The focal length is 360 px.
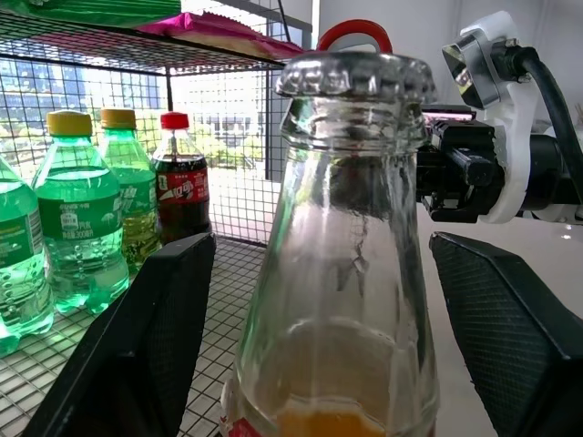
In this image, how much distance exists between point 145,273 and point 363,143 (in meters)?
0.053

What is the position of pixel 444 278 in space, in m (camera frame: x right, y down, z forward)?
(0.040, 0.016, 0.096)

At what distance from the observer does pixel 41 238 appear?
25.1 centimetres

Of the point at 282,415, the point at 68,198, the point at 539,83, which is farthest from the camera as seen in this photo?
the point at 68,198

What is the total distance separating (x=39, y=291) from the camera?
0.831 feet

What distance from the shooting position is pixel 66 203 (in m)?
0.258

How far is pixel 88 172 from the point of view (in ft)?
0.888

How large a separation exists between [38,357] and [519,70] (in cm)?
33.6

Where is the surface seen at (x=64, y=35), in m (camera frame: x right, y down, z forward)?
(-0.157, -0.127, 0.244)

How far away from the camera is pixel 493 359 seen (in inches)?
2.77

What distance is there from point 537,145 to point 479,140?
0.033 m

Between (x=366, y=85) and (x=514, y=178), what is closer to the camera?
(x=366, y=85)

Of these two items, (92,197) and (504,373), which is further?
(92,197)

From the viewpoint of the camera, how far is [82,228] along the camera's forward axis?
0.875 ft

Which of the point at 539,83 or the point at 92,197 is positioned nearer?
the point at 539,83

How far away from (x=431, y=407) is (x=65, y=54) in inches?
14.57

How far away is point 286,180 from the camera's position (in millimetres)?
93

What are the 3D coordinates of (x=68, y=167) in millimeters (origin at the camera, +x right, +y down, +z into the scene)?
(-165, -38, 262)

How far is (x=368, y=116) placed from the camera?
3.06 inches

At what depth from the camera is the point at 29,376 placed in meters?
0.227

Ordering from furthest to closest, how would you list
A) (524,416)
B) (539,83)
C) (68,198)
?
(68,198)
(539,83)
(524,416)

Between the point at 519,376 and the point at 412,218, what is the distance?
0.122ft

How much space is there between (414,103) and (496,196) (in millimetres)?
146
